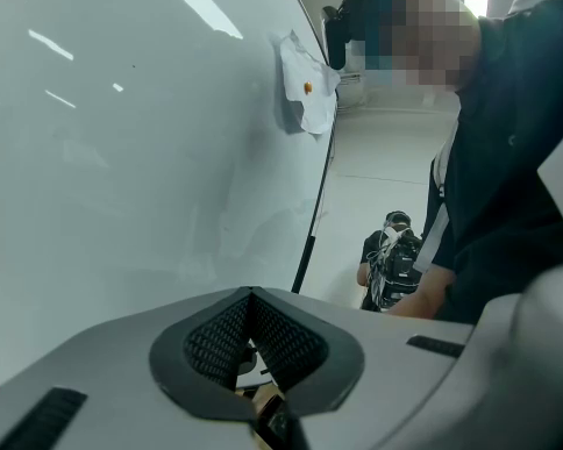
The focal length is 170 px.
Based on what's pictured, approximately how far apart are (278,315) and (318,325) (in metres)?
0.021

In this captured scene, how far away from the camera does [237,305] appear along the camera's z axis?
0.093 meters

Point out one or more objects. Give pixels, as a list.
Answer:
- crumpled white sheet (303, 88)

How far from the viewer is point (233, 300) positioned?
0.300 ft

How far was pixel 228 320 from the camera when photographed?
3.30 inches

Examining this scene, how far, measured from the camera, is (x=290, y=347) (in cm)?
7.7

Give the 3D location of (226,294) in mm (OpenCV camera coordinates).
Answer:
(-31, 41, 97)

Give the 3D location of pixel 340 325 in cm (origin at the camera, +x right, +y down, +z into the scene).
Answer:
(2.5, 4.2, 7.1)

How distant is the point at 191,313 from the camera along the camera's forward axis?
0.231 feet

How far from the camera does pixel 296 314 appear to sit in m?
0.079

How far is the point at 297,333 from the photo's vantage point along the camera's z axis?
0.073 m

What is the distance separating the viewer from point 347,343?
5.8 cm
